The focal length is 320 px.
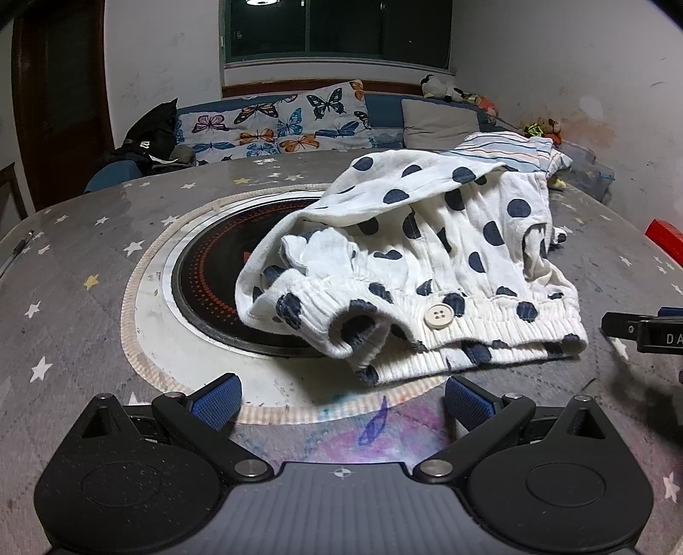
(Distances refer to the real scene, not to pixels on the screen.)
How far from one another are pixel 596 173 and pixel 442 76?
182.7 centimetres

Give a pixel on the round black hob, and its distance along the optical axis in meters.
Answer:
(214,282), 0.227 meters

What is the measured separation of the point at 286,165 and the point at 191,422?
0.450m

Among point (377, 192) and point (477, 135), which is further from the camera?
point (477, 135)

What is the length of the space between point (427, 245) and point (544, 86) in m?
2.297

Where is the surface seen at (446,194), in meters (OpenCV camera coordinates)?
(0.084, -0.085, 0.241)

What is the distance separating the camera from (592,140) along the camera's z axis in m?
1.287

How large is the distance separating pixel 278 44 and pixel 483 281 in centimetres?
278.8

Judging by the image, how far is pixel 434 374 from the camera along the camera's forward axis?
16.6cm

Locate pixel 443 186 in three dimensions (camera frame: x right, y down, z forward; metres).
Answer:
(0.077, -0.086, 0.226)

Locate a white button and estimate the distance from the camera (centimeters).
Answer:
(439,317), 18.0 centimeters

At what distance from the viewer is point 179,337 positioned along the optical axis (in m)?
0.180

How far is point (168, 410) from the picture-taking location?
8.0cm

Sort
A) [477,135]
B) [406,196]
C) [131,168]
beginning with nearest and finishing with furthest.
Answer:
1. [406,196]
2. [477,135]
3. [131,168]

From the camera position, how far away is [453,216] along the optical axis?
24.0 cm

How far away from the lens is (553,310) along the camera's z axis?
0.597 feet

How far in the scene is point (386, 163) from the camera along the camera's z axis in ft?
0.863

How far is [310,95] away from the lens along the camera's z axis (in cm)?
157.9

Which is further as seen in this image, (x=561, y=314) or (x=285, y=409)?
(x=561, y=314)
